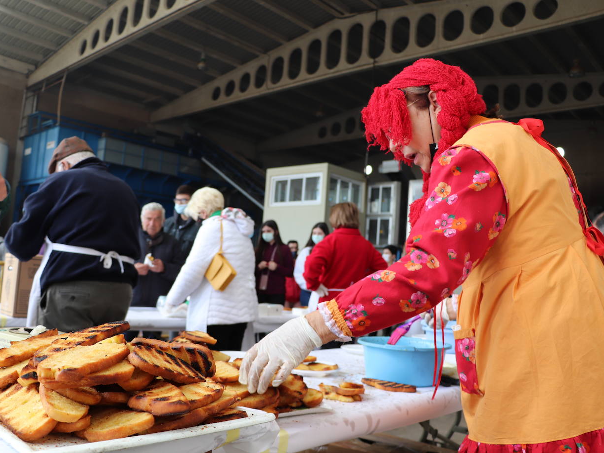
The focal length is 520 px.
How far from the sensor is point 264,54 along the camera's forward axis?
12761mm

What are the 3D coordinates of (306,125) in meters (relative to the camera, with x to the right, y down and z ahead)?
(0.14, -3.29, 17.07)

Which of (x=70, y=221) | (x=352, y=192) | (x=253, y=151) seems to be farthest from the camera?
(x=253, y=151)

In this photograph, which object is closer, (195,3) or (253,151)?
(195,3)

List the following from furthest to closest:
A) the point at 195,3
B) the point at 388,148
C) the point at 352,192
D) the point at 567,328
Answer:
the point at 352,192, the point at 195,3, the point at 388,148, the point at 567,328

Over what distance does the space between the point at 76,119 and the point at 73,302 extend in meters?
12.9

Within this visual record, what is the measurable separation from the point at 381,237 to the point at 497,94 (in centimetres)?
447

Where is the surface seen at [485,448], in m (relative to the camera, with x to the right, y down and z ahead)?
(0.40, 0.49, 1.17)

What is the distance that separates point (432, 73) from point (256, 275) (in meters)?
5.36

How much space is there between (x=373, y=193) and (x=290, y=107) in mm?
3644

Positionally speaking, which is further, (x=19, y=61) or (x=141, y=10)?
(x=19, y=61)

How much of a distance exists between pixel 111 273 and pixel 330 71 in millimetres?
9301

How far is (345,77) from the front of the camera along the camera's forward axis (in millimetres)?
13592

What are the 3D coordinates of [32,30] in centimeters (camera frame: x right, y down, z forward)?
(-597, -435, 1147)

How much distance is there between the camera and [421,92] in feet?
4.45

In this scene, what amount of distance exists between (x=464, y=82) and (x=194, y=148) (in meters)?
14.6

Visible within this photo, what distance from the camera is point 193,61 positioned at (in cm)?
1297

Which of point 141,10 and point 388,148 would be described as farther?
point 141,10

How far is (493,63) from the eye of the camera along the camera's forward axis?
39.1 ft

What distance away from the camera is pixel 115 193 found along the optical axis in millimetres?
2747

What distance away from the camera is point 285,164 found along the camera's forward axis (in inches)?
740

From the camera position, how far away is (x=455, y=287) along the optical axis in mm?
1121

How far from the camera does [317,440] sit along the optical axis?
1.29 m
